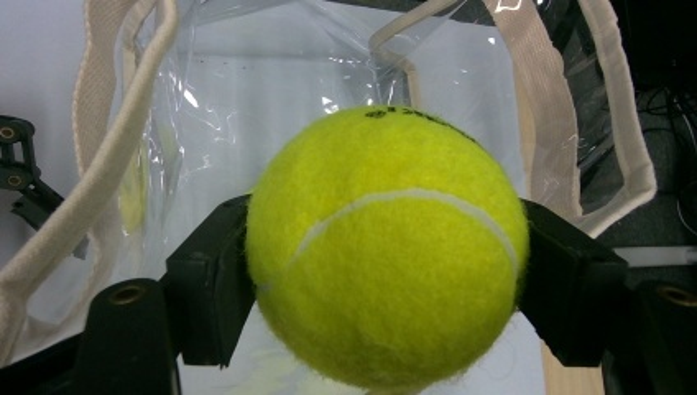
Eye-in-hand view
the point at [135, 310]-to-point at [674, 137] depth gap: 135 centimeters
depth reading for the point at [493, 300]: 7 centimeters
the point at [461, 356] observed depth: 7 centimeters
